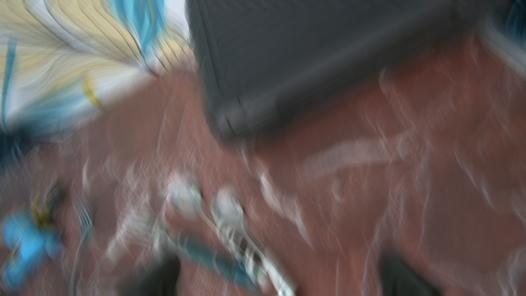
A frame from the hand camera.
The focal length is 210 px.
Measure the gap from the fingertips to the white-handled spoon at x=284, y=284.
approximately 15.2cm
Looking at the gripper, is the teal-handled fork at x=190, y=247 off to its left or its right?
left
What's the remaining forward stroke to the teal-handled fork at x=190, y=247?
approximately 12.1cm
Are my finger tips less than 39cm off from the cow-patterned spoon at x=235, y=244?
yes
